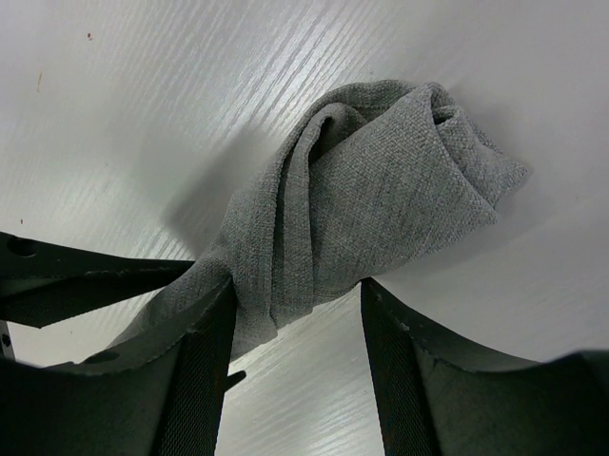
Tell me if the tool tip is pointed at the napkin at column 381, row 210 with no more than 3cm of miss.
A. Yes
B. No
B

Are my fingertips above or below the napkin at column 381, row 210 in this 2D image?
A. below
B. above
A

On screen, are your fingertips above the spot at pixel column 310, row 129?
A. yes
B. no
B

